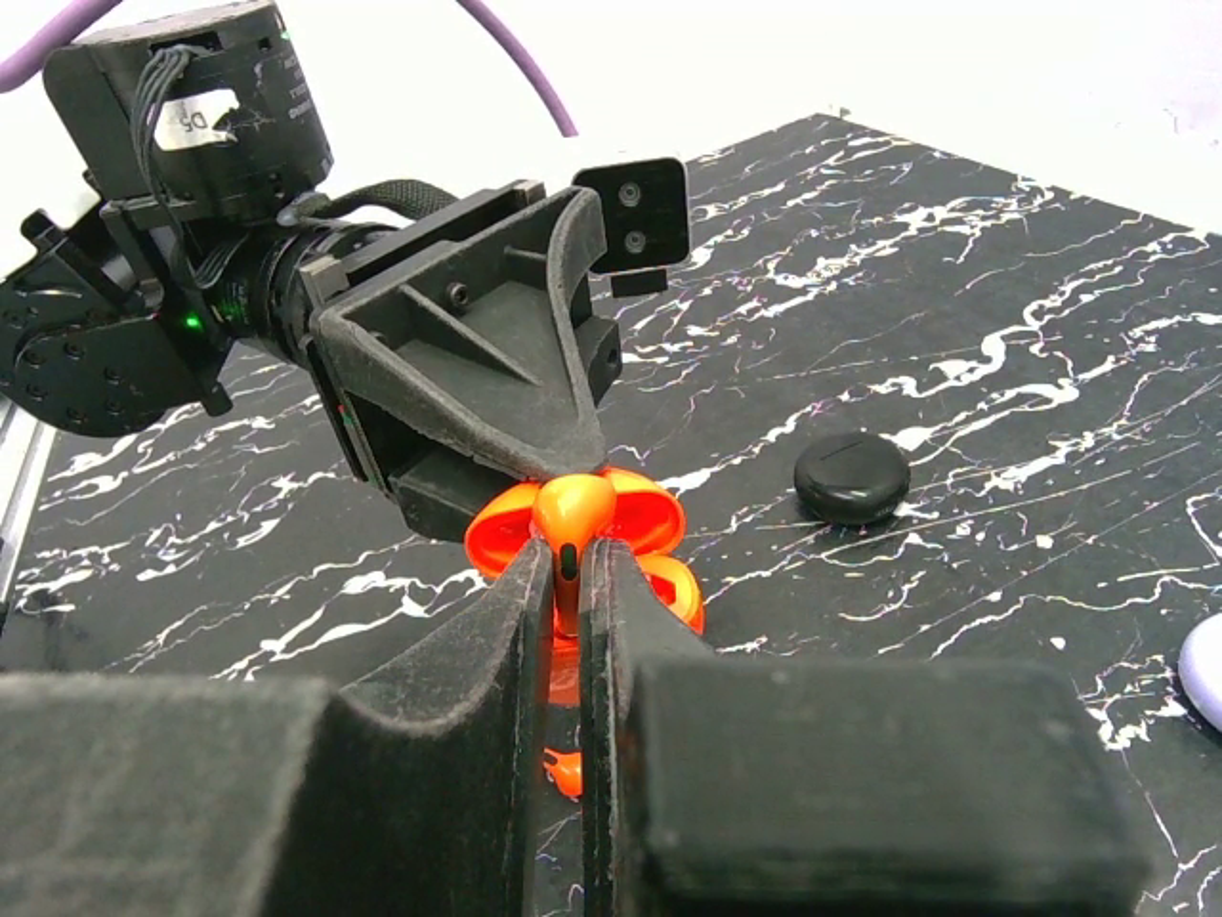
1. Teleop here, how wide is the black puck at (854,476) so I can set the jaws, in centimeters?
5 centimetres
